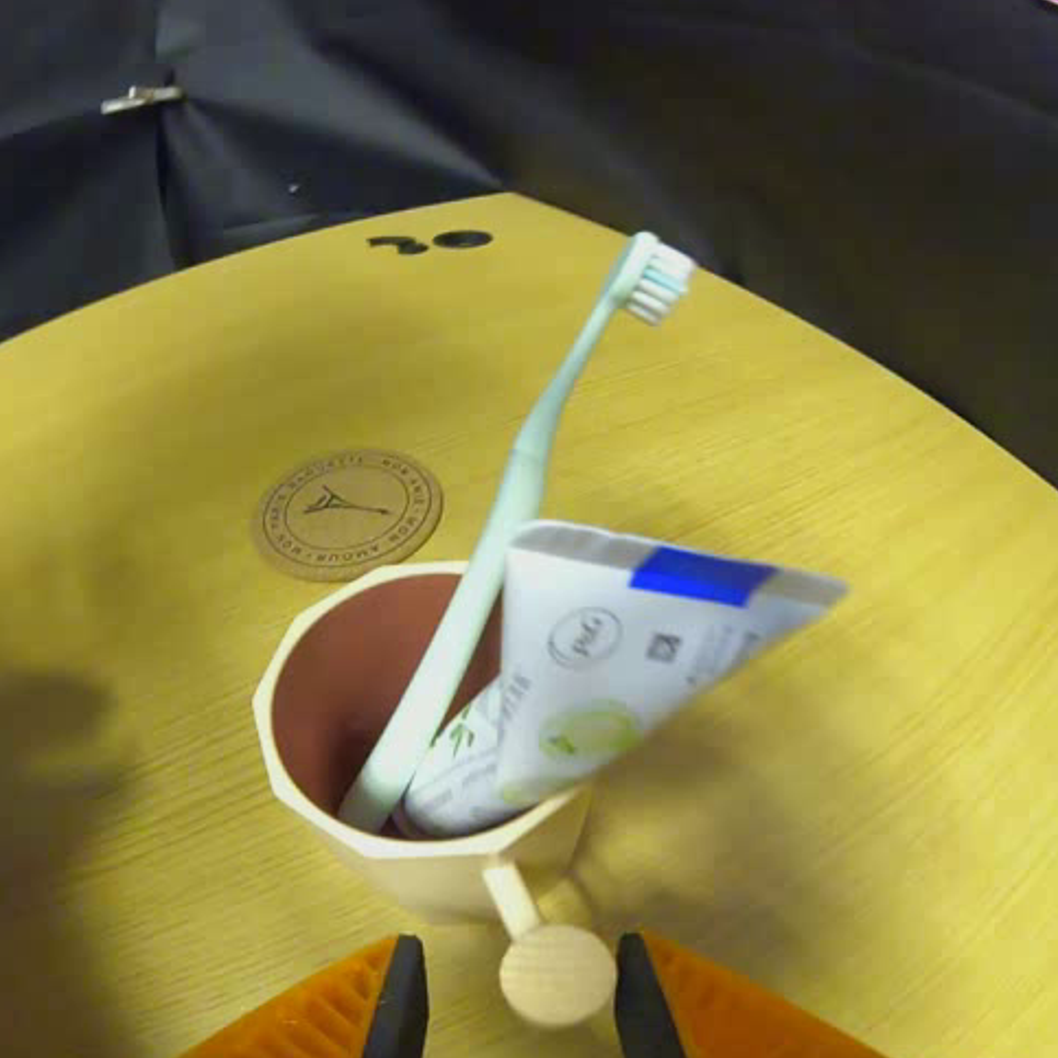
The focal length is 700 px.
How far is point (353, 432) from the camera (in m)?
0.36
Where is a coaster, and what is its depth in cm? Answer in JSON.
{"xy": [345, 515], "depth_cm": 31.5}
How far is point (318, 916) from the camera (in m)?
0.20
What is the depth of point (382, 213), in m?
0.72
